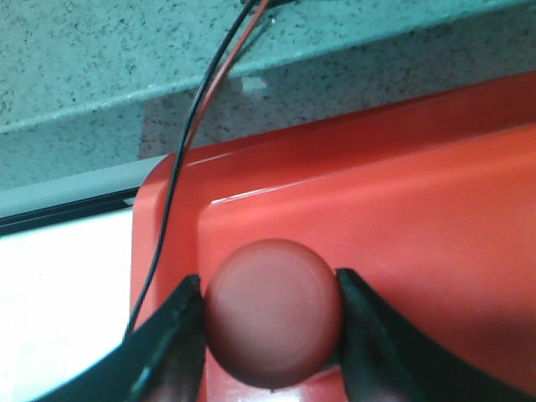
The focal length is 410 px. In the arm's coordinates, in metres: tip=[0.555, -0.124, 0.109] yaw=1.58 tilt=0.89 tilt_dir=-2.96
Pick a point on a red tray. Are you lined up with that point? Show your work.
Red tray: pixel (412, 194)
Going straight down, the gripper lands at: (276, 304)
Error right in the image ≈ 0.055 m
Error up in the image ≈ 0.072 m
Image right, in the arm's axes = (cos(yaw), sin(yaw)) = (cos(1.58), sin(1.58)) = (-0.009, 1.000)
Image up, in the arm's axes = (-sin(yaw), cos(yaw)) = (-1.000, -0.009)
Move = error right × image right + error up × image up = 0.055 × (-0.009, 1.000) + 0.072 × (-1.000, -0.009) = (-0.072, 0.054) m
Goal = tip + move = (0.555, -0.124) + (-0.072, 0.054) = (0.483, -0.070) m
Length of the move = √((-0.072)² + 0.054²) = 0.090 m
Lined up (within 0.02 m)? 0.090 ≥ 0.02, so no
